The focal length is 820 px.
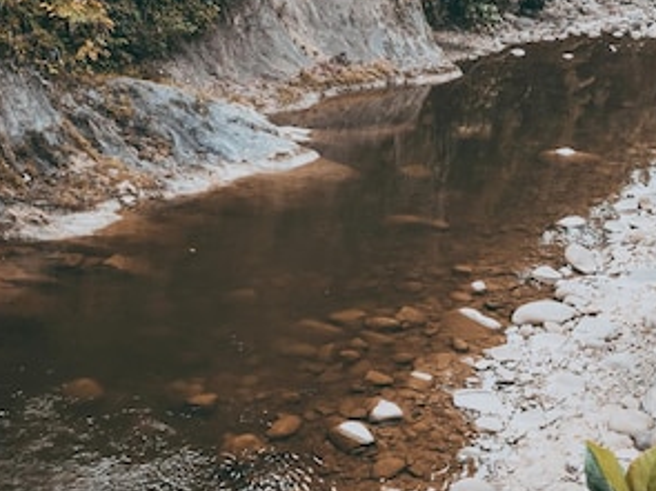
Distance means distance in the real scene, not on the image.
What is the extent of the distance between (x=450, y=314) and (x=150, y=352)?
3.13m

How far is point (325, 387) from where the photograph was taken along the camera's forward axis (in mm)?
7530

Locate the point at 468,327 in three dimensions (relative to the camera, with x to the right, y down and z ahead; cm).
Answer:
(150, 87, 857)

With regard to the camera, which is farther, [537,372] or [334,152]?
[334,152]

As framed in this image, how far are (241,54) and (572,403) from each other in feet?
42.2

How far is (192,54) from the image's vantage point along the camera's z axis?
56.0 ft

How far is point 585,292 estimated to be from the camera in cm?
925

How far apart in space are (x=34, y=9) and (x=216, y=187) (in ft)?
11.9

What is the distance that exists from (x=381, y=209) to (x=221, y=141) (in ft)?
10.6

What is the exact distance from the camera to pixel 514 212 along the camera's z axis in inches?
474

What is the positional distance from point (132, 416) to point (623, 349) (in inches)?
182

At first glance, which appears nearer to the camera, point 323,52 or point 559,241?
point 559,241

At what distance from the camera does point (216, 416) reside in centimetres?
712

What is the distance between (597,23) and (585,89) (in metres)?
9.98

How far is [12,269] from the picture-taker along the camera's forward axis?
9.86 meters

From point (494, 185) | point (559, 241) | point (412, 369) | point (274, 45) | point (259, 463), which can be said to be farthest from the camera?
point (274, 45)

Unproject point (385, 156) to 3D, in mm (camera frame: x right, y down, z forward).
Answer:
(1077, -1626, 14797)

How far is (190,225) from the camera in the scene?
447 inches

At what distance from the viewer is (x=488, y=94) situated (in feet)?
64.5

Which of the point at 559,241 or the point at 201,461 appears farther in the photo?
the point at 559,241

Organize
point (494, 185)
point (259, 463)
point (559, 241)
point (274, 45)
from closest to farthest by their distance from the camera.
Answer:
point (259, 463) < point (559, 241) < point (494, 185) < point (274, 45)

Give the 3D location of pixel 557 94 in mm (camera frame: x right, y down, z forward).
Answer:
(5684, -3749, 19626)

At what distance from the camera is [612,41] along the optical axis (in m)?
26.1
